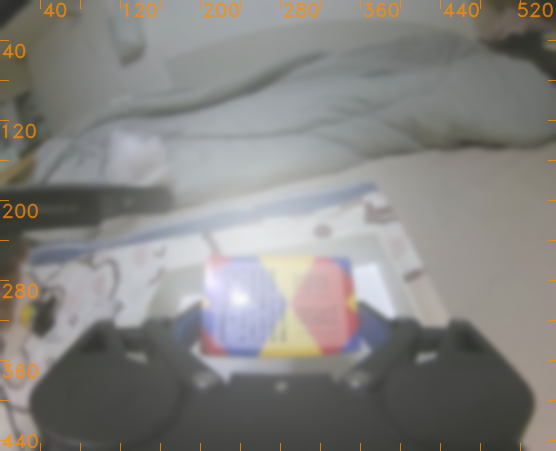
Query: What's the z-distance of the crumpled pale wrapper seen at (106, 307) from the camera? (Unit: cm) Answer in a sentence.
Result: Its depth is about 32.8 cm.
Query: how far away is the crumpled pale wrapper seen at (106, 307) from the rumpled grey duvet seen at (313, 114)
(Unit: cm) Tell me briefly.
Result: 54.1 cm
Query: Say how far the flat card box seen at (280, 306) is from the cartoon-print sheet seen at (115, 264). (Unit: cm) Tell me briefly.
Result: Around 40.3 cm.
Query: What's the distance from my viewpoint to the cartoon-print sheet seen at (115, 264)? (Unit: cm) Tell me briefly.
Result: Roughly 39.2 cm from the viewpoint.
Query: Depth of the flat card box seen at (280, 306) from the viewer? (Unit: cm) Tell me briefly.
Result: Roughly 12.3 cm.
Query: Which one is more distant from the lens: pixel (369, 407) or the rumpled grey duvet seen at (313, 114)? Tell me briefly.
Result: Looks like the rumpled grey duvet seen at (313, 114).
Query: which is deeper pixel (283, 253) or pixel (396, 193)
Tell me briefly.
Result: Probably pixel (396, 193).
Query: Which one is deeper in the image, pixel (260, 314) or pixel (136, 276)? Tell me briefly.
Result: pixel (136, 276)
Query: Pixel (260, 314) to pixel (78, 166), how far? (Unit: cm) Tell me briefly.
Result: ~74.3 cm
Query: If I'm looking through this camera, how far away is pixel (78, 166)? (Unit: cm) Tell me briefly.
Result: Roughly 53.5 cm from the viewpoint.
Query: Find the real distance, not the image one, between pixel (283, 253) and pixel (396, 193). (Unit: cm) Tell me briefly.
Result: Close to 25.5 cm.
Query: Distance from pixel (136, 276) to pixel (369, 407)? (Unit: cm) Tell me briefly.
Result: Roughly 41.4 cm.
